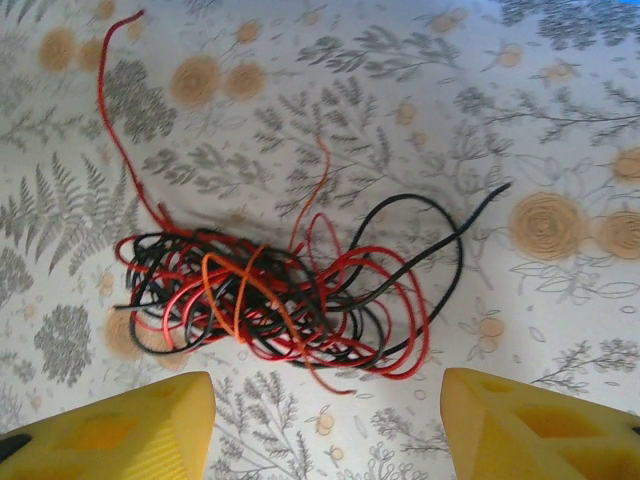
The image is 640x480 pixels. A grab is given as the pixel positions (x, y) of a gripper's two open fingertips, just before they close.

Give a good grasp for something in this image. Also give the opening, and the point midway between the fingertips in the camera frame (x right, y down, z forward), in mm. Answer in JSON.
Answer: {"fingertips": [[388, 176], [405, 234]], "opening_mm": 38, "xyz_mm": [45, -21, 239]}

